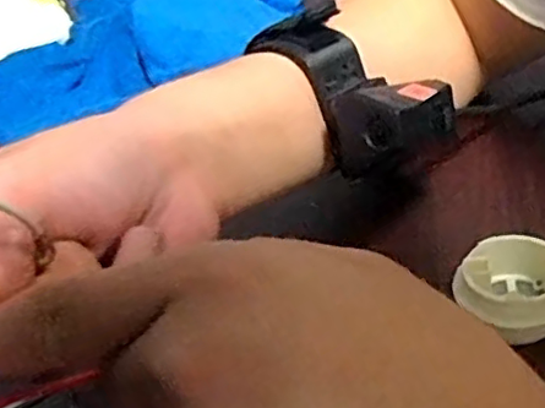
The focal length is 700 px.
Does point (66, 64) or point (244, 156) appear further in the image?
point (66, 64)

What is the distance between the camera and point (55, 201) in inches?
7.66

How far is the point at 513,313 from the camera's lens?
0.826 feet

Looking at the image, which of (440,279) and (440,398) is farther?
(440,279)

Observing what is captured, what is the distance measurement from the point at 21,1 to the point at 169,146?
529mm

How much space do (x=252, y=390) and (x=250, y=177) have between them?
5.55 inches

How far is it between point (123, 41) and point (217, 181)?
292 mm

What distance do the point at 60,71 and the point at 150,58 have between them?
0.06 metres

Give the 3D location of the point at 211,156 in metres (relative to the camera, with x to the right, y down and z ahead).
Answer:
(-0.020, -0.016, 0.248)

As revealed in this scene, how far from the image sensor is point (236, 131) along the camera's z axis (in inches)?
10.24

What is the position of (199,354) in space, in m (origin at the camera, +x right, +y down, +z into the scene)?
(-0.013, 0.028, 0.130)

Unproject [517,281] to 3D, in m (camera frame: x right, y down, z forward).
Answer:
(0.103, 0.032, 0.285)

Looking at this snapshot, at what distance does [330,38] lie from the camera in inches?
11.97

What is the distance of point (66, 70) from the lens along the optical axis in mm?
505

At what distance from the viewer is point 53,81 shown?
50.7cm

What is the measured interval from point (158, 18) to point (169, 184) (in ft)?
1.06

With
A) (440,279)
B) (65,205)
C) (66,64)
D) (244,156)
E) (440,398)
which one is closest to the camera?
(440,398)

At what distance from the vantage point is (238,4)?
0.56m

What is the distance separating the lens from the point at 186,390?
0.13 m

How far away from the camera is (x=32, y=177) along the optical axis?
0.19 meters

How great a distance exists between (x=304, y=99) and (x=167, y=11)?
27.9 cm

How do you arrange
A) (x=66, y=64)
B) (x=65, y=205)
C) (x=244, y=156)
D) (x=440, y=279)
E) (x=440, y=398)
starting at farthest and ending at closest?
(x=66, y=64)
(x=440, y=279)
(x=244, y=156)
(x=65, y=205)
(x=440, y=398)

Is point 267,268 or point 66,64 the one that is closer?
point 267,268
